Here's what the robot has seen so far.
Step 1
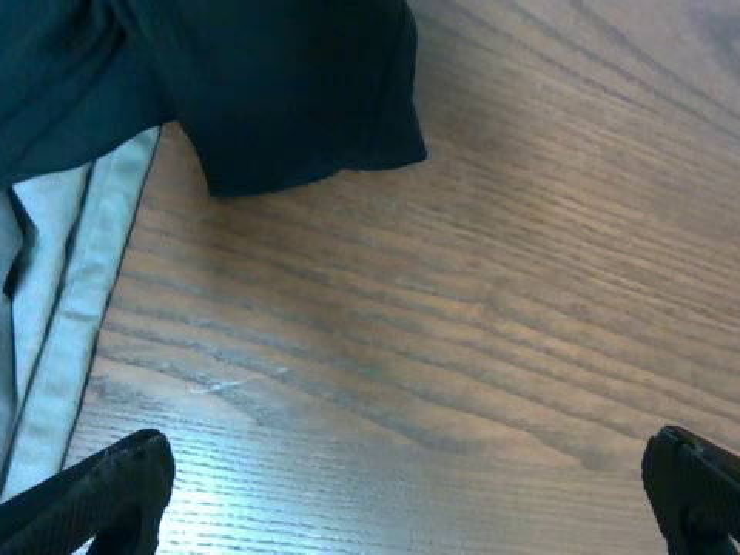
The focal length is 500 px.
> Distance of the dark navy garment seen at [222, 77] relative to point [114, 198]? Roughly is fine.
63 mm
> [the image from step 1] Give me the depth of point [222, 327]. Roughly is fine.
213 mm
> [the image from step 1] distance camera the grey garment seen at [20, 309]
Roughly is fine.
184 mm
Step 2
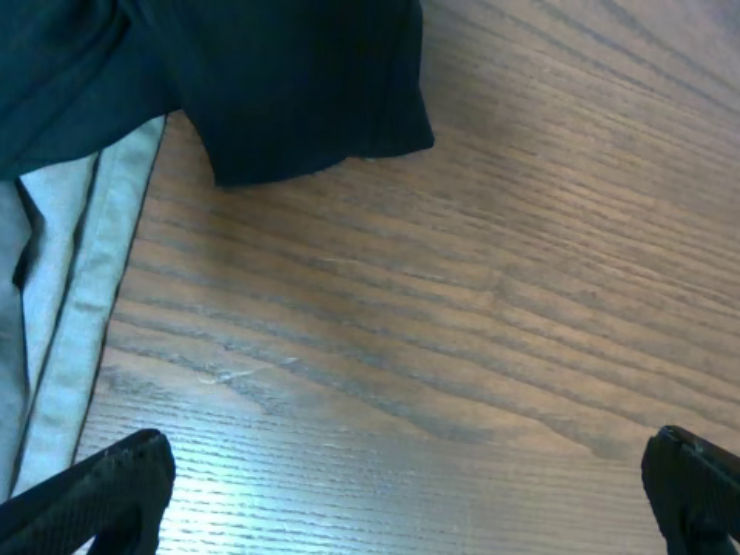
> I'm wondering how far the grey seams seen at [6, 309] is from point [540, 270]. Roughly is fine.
214 mm
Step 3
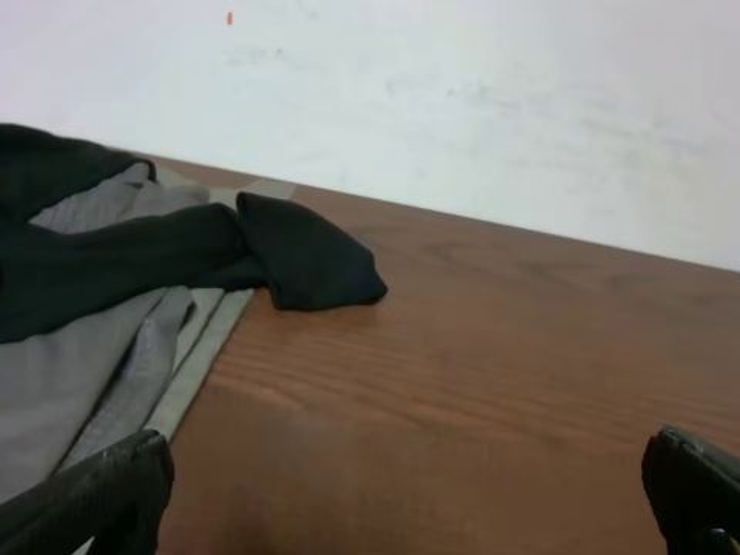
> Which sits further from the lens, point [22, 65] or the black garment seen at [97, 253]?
point [22, 65]
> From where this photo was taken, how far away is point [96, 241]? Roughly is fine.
348 mm
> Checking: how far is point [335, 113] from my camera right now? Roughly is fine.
572 mm
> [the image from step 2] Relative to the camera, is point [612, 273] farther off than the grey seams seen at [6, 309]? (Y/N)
Y
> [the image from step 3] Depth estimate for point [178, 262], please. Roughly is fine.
364 mm
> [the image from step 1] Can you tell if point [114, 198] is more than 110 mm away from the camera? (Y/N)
Y
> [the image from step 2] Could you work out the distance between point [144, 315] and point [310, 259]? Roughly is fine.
69 mm
